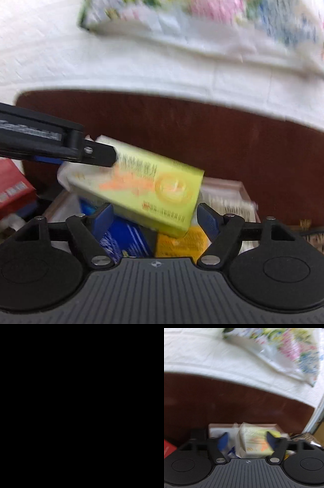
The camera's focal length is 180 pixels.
The yellow-green box near (151, 189) — depth? Answer: about 5.6 inches
The blue box near (126, 237) — depth? Answer: about 6.5 inches
The orange-yellow box near (181, 243) — depth? Answer: about 6.2 inches
The point at (145, 94) — depth? Answer: about 10.1 inches
The point at (241, 190) — depth? Answer: about 11.0 inches
The point at (170, 202) — depth? Answer: about 5.5 inches
Tell me whether the point at (21, 103) is closer to the camera than the point at (158, 310). Answer: no
Which is the more distant of the point at (190, 30) and the point at (110, 190)? Answer: the point at (190, 30)
